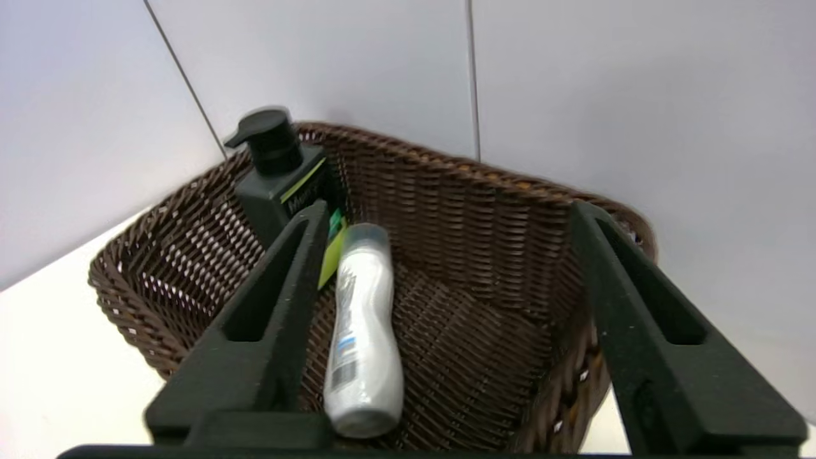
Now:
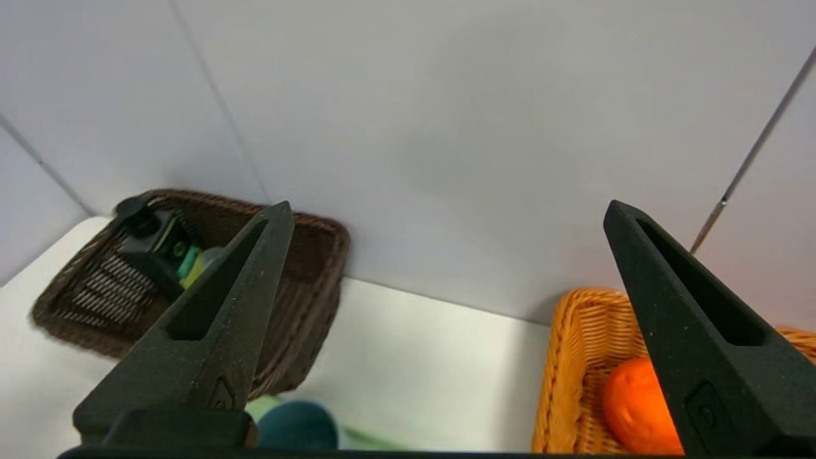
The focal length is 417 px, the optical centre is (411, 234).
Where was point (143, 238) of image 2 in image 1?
[270, 176]
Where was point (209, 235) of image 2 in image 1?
[362, 201]
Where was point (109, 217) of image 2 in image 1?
hidden
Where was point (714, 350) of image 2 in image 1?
on the gripper
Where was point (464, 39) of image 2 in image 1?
out of view
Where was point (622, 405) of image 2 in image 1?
out of view
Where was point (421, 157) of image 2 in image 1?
out of view
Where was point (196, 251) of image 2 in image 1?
[340, 222]
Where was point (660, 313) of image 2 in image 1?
on the gripper
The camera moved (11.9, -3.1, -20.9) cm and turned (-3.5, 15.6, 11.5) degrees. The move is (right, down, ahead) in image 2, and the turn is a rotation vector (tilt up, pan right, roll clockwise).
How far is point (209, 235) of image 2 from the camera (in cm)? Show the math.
Match in image 1: (362, 201)
Lens distortion: small
Without the rotation = (362, 201) rotated by (3.5, -15.6, -11.5) degrees = (231, 195)
Shift in y = 195 - 235 = -40 px
Pixels from centre = 195 - 234 = -39 px
Depth = (focal length * move down - pixels from centre * move ahead) / shift = (417 * (-3.1) - (-39) * (-20.9)) / (-40) = (-1292.7 - 815.1) / (-40) = -2107.8 / (-40) = 52.7 cm
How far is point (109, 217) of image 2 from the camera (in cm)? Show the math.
Match in image 1: hidden, so can't triangulate
Depth: about 66.0 cm
